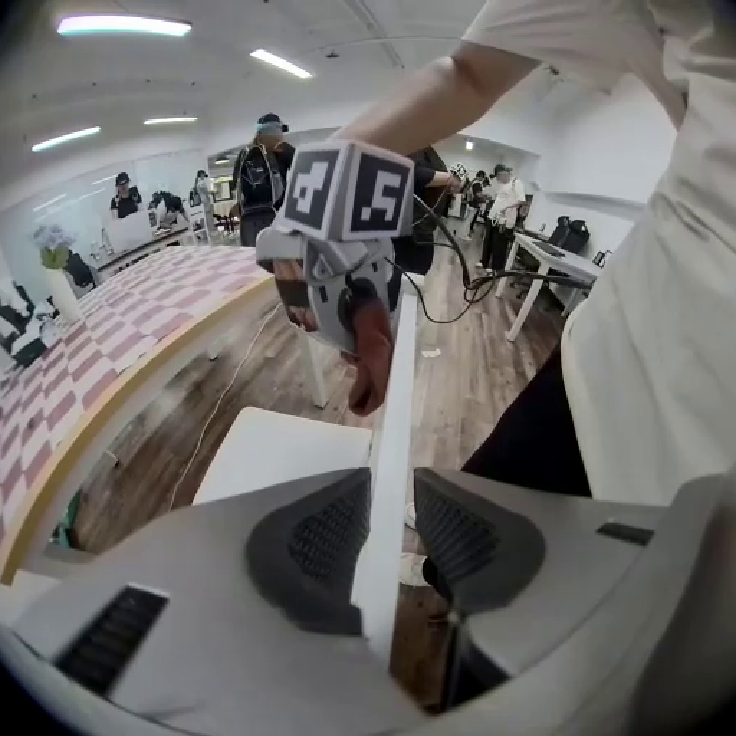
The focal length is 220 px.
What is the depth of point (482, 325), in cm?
177.0
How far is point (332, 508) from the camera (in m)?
0.076
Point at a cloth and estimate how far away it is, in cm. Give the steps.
Position in the image: (373, 352)
Opposite edges: (368, 415), (374, 298)
Size in the image = sqrt((374 - 368)^2 + (415 - 298)^2) = 117 px
Actual size: about 12.0 cm
Distance from the camera = focal length * actual size / size in the image = 220 * 12.0 / 117 = 22.6 cm
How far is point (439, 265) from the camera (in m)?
2.802
